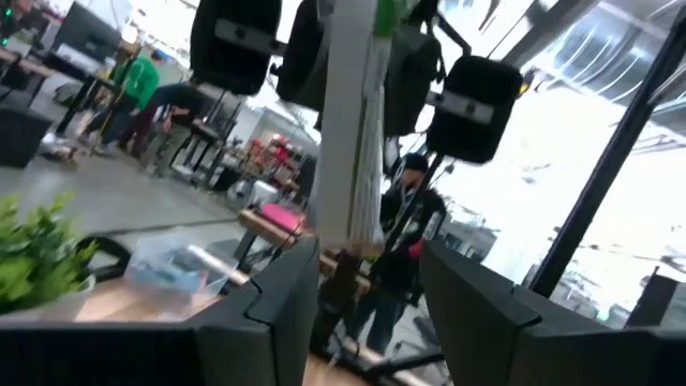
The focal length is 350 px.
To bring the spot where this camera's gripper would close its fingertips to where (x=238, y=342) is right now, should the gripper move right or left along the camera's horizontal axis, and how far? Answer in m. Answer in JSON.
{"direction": "left", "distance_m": 0.023}

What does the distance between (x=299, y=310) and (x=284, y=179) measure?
4903 millimetres

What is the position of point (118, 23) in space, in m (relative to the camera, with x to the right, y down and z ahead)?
(-2.577, -1.957, 3.889)

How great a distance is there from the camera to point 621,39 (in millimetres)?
2561

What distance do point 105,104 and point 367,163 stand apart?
16.083 feet

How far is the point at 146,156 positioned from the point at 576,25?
192.09 inches

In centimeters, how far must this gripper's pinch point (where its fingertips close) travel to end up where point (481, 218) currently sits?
443.3

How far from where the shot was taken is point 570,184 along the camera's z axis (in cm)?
402.0

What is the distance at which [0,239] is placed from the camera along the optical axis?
31.0 centimetres

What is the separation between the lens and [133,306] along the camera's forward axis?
56.1 centimetres

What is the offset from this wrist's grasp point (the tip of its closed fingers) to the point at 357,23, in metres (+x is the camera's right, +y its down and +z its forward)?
(-0.006, -0.081, 0.015)

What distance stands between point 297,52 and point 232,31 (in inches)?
1.97

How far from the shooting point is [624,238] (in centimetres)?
350.3

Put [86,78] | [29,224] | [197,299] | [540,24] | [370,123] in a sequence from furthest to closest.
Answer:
1. [86,78]
2. [540,24]
3. [197,299]
4. [29,224]
5. [370,123]

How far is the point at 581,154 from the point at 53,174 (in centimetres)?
559.7

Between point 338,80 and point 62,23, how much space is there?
4.66 m

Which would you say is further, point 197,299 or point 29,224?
point 197,299

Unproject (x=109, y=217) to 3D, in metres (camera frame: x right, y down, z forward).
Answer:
(-2.137, 0.193, 3.116)

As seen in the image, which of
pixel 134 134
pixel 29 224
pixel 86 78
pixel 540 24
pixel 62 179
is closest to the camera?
pixel 29 224

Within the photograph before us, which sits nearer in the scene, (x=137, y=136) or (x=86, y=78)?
(x=86, y=78)

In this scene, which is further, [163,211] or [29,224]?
[163,211]

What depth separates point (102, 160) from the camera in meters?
4.34

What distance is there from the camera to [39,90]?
12.038 ft

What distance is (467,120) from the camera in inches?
8.25

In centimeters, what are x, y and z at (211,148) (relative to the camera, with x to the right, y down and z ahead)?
(-187.5, -66.2, 484.2)

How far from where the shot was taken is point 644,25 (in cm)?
246.2

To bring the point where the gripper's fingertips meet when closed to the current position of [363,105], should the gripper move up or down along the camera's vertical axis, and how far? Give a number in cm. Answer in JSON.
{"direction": "up", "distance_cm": 5.3}
